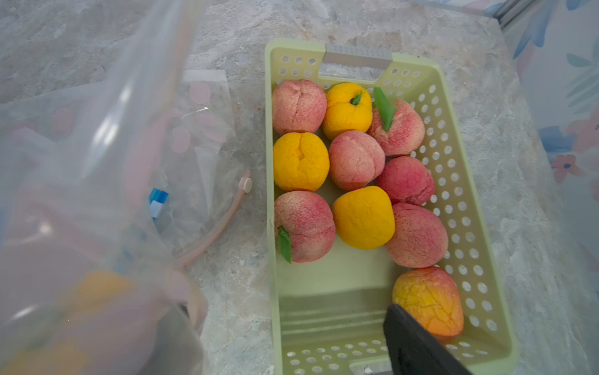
- Tell me by how much pixel (475, 59) is farther from the camera than pixel (227, 59).
- 0.148 metres
- Tell me by how much pixel (464, 133) is farther from the camera than pixel (429, 69).
- 0.101 metres
- Tell me by how much pixel (438, 214) is farther from the camera than pixel (212, 316).
- 0.050 metres
- How far is pixel (429, 69) to pixel (392, 321)?
- 0.305 metres
- What distance is there between pixel (475, 59) and pixel (227, 59)?
- 0.472 metres
- I'd like to know the distance between pixel (464, 133) and pixel (438, 214).
- 0.197 metres
- Tell me the distance from the camera to pixel (392, 321).
- 0.091 metres
